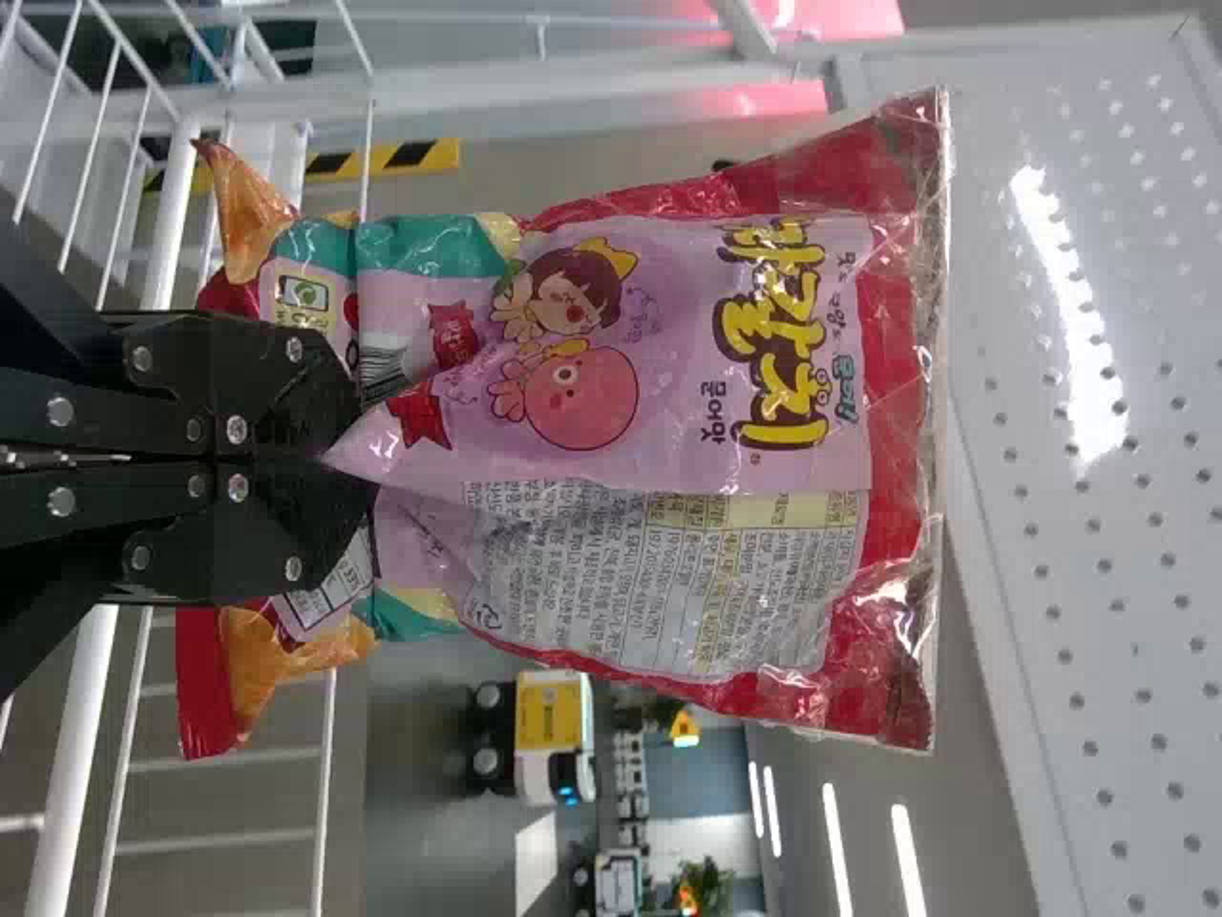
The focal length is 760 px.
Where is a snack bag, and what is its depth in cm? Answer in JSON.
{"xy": [652, 449], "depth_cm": 16.6}
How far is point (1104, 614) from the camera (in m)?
0.284
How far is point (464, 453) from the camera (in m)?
0.167
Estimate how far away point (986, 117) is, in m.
0.372
